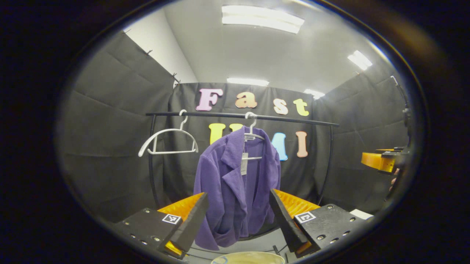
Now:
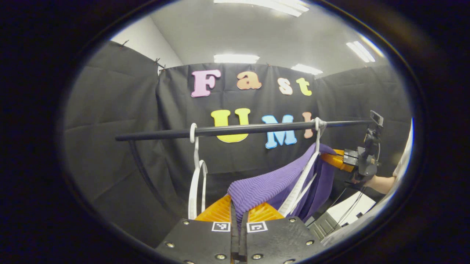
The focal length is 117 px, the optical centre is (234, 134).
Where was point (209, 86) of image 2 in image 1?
[212, 103]
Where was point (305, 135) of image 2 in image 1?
[298, 154]
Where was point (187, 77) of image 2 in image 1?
[196, 93]
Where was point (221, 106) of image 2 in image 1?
[219, 120]
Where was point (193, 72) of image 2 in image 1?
[200, 89]
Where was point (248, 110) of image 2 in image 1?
[241, 126]
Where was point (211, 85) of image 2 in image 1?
[213, 102]
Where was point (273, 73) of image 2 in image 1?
[270, 94]
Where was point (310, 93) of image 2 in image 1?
[306, 113]
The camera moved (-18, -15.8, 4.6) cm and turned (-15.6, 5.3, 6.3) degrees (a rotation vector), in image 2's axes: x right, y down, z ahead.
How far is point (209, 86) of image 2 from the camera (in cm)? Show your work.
In image 1: (212, 103)
Lens distortion: too large to triangulate
Depth by eye ≈ 97.4 cm
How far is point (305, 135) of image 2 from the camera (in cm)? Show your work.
In image 1: (298, 154)
Lens distortion: too large to triangulate
Depth by eye ≈ 119.4 cm
